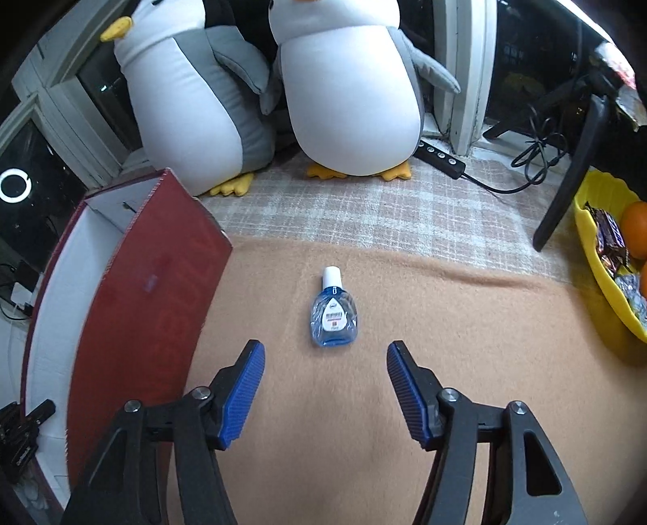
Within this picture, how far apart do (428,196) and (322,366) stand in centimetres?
17.5

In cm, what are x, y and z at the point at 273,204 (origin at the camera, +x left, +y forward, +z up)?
(5.1, 23.8, 7.7)

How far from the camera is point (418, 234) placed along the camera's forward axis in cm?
19.4

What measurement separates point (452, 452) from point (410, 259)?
149 millimetres

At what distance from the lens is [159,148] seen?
0.20m

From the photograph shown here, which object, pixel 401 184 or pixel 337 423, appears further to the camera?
pixel 401 184

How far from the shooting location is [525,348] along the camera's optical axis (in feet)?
0.44

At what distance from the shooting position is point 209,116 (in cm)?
18.1

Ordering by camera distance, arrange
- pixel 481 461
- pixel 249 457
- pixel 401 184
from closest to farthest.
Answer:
1. pixel 481 461
2. pixel 249 457
3. pixel 401 184

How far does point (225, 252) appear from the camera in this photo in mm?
209

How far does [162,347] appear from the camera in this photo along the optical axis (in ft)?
0.48

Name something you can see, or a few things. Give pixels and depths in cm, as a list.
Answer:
- small blue bottle (335, 313): 15.8 cm
- tan table (465, 323): 15.4 cm

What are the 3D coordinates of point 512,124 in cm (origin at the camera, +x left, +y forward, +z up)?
(-21.2, 18.0, 17.7)

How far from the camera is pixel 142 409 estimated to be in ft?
0.20

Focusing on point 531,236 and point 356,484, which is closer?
point 356,484

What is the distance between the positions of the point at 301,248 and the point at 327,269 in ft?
0.12

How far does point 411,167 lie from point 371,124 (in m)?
0.08

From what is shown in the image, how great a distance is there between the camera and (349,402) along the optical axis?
147mm
